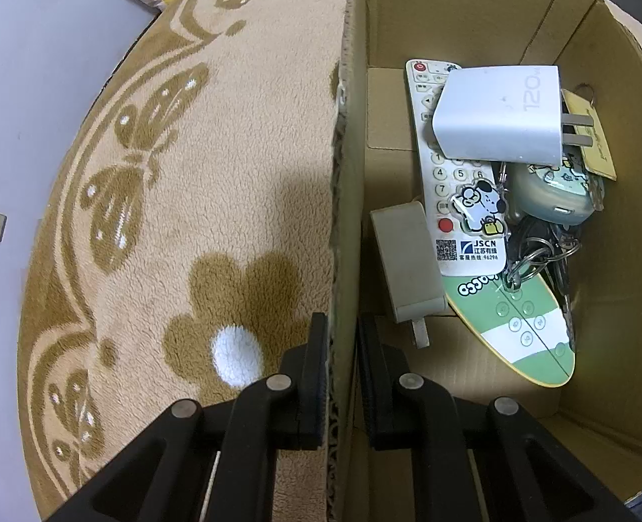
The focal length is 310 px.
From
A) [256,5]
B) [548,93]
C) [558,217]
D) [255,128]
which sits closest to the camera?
[548,93]

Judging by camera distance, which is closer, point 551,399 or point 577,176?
point 577,176

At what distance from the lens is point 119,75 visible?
264mm

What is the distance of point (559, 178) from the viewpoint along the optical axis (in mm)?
111

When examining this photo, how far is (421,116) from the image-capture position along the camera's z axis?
0.517ft

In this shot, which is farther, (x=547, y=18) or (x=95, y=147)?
(x=95, y=147)

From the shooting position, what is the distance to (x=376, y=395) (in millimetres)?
75

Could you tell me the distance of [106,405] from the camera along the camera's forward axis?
185mm

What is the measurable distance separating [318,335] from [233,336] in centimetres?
9.3

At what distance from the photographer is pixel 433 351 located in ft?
0.506

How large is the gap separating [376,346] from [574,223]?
0.125 metres

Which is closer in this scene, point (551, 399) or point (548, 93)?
point (548, 93)

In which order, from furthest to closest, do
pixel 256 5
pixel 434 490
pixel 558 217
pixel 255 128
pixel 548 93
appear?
pixel 256 5 > pixel 255 128 > pixel 558 217 > pixel 548 93 > pixel 434 490

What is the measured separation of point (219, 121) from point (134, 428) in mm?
241

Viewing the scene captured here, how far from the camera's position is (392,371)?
0.084 metres

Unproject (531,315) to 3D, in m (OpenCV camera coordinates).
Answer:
(0.118, 0.033, 0.143)

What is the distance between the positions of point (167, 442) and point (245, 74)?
0.798ft

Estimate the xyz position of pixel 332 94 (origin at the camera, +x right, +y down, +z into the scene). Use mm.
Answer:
(7, -114, 190)

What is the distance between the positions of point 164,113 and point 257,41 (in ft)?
0.337

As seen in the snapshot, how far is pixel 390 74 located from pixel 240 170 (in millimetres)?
123

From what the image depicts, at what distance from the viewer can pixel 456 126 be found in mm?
123

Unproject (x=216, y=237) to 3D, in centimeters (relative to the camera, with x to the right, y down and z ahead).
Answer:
(-6.6, -1.4, 18.7)

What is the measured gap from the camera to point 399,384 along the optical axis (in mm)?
77
